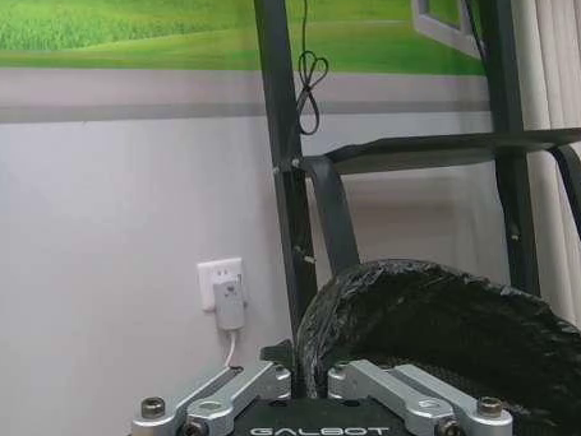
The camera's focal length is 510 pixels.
Please tell me whether point [482, 311] or point [231, 163] is farther from the camera.
A. point [231, 163]
B. point [482, 311]
A
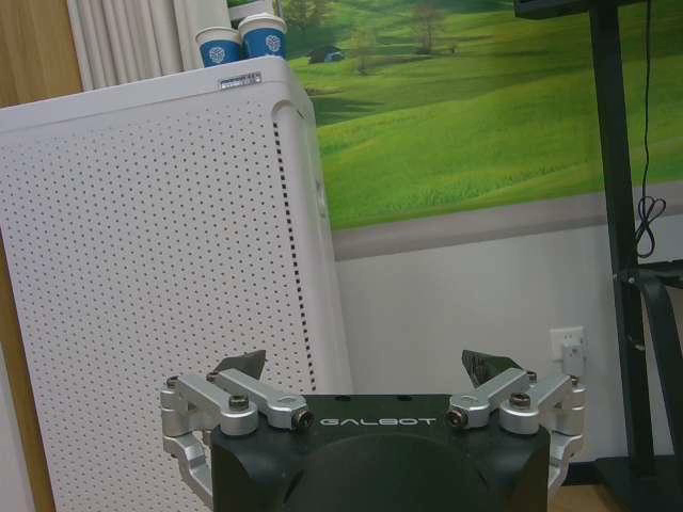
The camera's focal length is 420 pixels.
Please tell me whether point [506, 76] or point [114, 384] is farther from the camera.
A. point [506, 76]
B. point [114, 384]
A
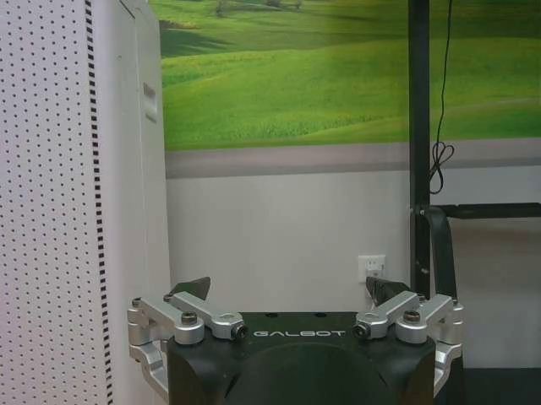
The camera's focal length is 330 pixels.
Please tell me whether point [288, 292] or point [54, 30] is farther from the camera.
A. point [54, 30]
B. point [288, 292]
B
